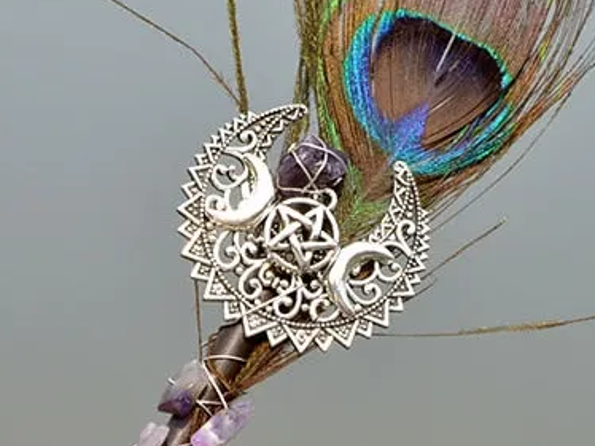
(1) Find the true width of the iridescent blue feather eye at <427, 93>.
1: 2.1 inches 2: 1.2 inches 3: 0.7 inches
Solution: 2
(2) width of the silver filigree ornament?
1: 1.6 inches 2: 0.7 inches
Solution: 1
